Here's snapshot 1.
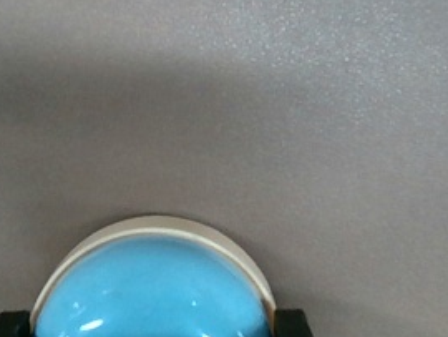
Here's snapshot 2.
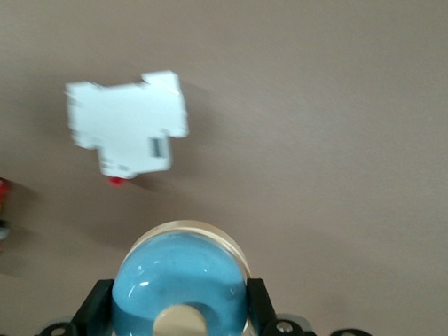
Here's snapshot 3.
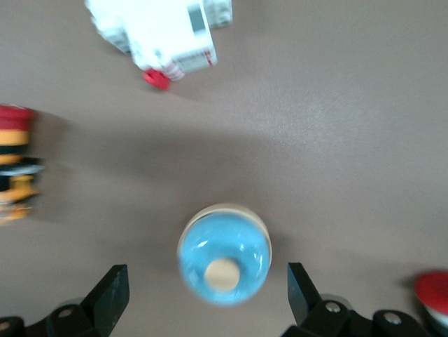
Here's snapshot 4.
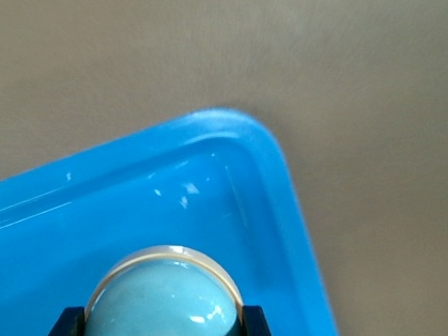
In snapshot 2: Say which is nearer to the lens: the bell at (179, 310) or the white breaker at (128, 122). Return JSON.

{"value": "bell"}

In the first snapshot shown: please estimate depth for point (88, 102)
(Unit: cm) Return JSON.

{"value_cm": 16.5}

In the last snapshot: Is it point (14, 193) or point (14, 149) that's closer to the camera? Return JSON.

{"value": "point (14, 193)"}

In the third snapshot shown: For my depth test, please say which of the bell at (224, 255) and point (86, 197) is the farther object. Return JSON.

{"value": "point (86, 197)"}

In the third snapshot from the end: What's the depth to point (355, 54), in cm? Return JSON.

{"value_cm": 27.4}

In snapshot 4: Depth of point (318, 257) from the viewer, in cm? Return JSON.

{"value_cm": 26.0}

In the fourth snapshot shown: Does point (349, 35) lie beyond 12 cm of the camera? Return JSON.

{"value": true}

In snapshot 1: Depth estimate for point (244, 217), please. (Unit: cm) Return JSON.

{"value_cm": 17.1}

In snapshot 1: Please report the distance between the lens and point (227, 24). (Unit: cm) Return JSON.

{"value_cm": 16.4}

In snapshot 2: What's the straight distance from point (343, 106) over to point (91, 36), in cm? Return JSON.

{"value_cm": 20.4}

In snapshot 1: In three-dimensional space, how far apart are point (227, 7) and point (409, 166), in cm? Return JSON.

{"value_cm": 6.3}

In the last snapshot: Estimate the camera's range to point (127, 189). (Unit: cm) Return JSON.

{"value_cm": 22.8}

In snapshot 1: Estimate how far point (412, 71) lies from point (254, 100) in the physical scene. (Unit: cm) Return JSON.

{"value_cm": 4.2}

